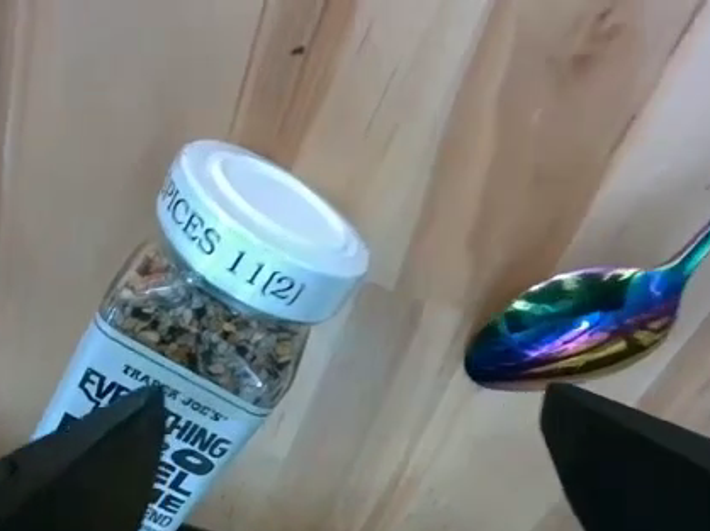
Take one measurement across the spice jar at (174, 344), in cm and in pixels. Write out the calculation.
Actual size: about 4.5 cm
Opposite edges: (104, 298), (271, 409)
Size in pixels = sqrt((271 - 104)^2 + (409 - 298)^2) = 201 px
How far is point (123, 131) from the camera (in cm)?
13.1
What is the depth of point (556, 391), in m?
0.104
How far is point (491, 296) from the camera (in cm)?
14.5
